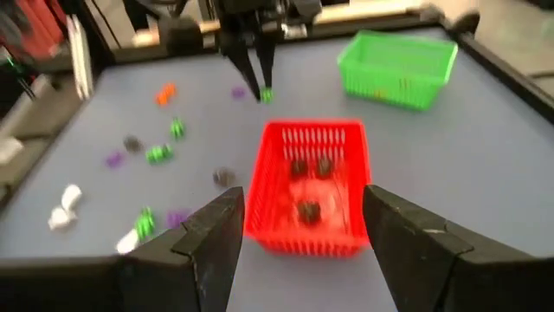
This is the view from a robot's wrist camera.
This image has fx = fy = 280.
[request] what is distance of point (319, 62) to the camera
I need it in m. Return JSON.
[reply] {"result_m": 0.539}
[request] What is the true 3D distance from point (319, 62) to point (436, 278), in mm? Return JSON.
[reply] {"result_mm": 519}
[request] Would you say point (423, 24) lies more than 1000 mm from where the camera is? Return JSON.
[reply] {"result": false}
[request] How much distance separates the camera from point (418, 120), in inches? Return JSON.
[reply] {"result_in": 15.7}
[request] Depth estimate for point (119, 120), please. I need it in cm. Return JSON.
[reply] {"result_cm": 47.0}
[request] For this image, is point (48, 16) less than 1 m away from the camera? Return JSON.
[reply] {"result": false}
